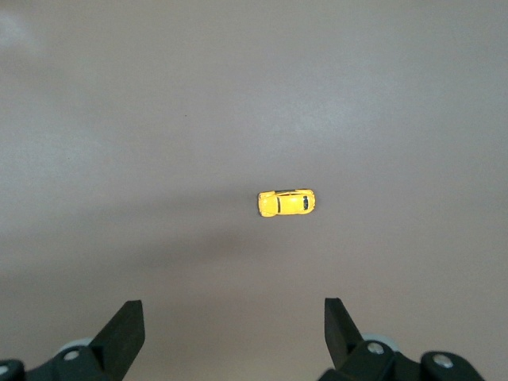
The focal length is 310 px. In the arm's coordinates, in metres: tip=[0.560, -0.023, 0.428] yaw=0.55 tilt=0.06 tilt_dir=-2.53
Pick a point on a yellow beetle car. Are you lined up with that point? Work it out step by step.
Yellow beetle car: at (295, 202)
Spot straight below the gripper: (262, 196)
Gap right in the picture ≈ 0.063 m
Gap up in the picture ≈ -0.009 m
Picture right, in the arm's axes = (cos(yaw), sin(yaw)) = (cos(0.55), sin(0.55)) = (0.853, 0.523)
Picture up, in the arm's axes = (-sin(yaw), cos(yaw)) = (-0.523, 0.853)
Move = gap right · picture right + gap up · picture up = 0.063 · (0.853, 0.523) + (-0.009) · (-0.523, 0.853) = (0.058, 0.025) m
Target = tip + move = (0.560, -0.023) + (0.058, 0.025) = (0.618, 0.002) m
Length of the move = √(0.058² + 0.025²) = 0.063 m
Lined up (within 0.02 m)? 0.063 ≥ 0.02, so no
